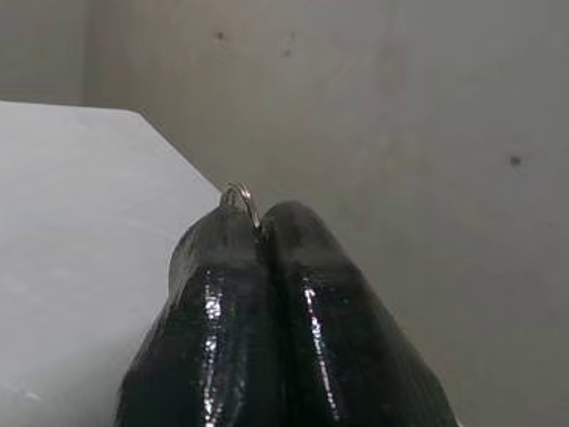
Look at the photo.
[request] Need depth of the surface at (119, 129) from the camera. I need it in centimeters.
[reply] 78.8 cm.
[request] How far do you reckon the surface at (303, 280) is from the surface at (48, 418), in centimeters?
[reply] 25.4 cm.
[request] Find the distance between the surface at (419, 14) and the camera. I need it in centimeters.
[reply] 59.4 cm.
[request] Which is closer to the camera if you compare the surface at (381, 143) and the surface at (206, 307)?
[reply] The surface at (206, 307).
